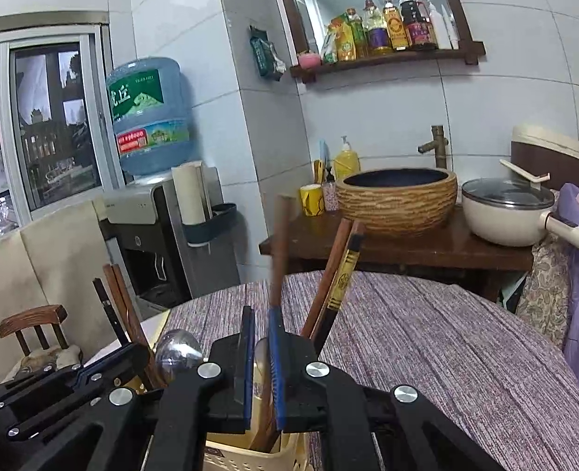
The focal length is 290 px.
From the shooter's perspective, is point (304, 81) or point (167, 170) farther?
point (304, 81)

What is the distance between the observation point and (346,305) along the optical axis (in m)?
0.50

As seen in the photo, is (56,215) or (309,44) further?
(309,44)

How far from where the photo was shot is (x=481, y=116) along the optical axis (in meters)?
0.81

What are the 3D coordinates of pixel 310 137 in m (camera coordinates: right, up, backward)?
(0.096, 0.414, -1.166)

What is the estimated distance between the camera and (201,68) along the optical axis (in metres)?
0.82

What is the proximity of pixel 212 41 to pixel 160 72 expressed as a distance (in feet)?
0.66

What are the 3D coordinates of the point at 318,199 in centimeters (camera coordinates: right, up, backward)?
(11.2, 13.5, -108.1)

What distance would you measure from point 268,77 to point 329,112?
1.013ft

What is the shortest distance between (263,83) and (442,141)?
2.131ft

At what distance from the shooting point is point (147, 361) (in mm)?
162

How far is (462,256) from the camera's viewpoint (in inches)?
23.55

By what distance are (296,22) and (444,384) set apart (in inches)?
50.29

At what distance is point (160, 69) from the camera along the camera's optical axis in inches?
28.16

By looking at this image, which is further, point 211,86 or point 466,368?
point 211,86

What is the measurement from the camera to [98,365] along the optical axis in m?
0.13

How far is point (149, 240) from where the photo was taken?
2.637 ft

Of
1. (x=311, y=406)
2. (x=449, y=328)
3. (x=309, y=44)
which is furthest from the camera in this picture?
(x=309, y=44)

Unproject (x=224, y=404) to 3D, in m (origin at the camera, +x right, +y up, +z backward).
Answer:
(-0.017, -0.047, -0.068)

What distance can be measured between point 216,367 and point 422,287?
0.51 meters

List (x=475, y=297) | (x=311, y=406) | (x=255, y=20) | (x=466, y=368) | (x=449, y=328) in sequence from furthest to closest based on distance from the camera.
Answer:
(x=255, y=20) → (x=475, y=297) → (x=449, y=328) → (x=466, y=368) → (x=311, y=406)

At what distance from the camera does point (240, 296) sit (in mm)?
580

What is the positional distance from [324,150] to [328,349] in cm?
90.6
